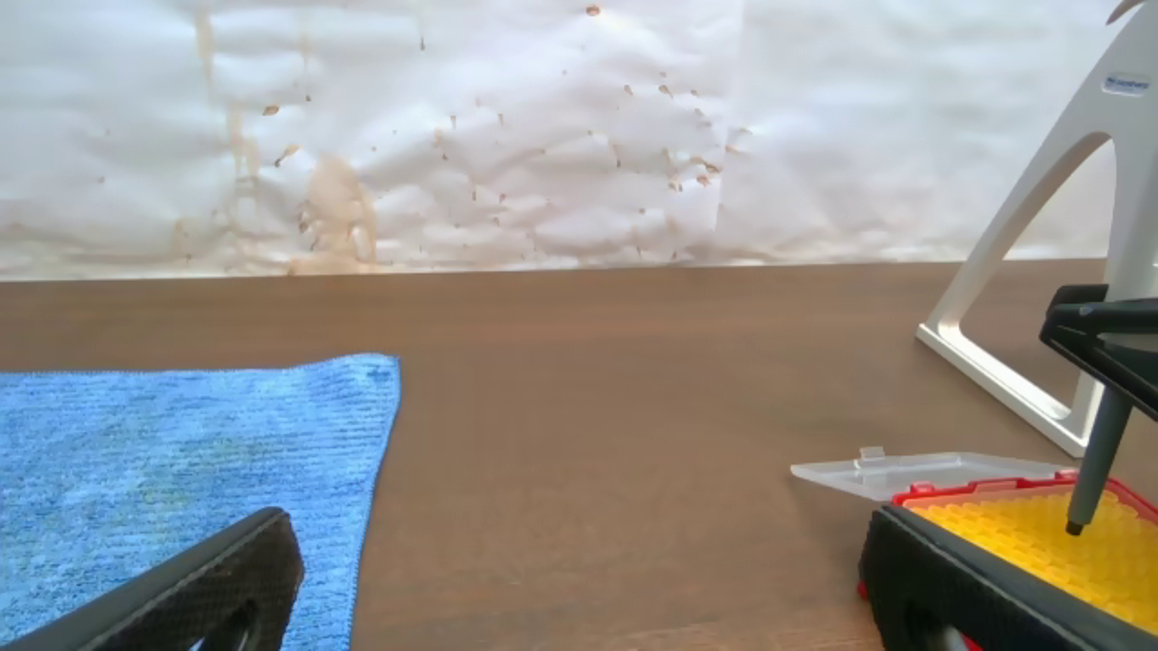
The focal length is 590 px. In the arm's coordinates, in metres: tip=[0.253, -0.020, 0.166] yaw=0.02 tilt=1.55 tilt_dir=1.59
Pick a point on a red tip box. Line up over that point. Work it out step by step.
Red tip box: pixel (1023, 532)
Where the gripper would land: below the picture
Offset right in the picture: about 0.200 m
Offset up in the picture: about 0.129 m
Picture right, in the arm's axes = (cos(yaw), sin(yaw)) = (cos(0.02), sin(0.02)) = (1.000, 0.020)
Picture up, in the arm's axes = (-sin(yaw), cos(yaw)) = (-0.020, 1.000)
Move = offset right * picture right + offset up * picture up = 0.200 * (1.000, 0.020) + 0.129 * (-0.020, 1.000) = (0.197, 0.133) m
New position = tip + move = (0.253, -0.020) + (0.197, 0.133) = (0.450, 0.113) m
Distance to move = sqrt(0.197^2 + 0.133^2) = 0.238 m
Lined up before moving (within 0.02 m)? 0.238 >= 0.02, so no
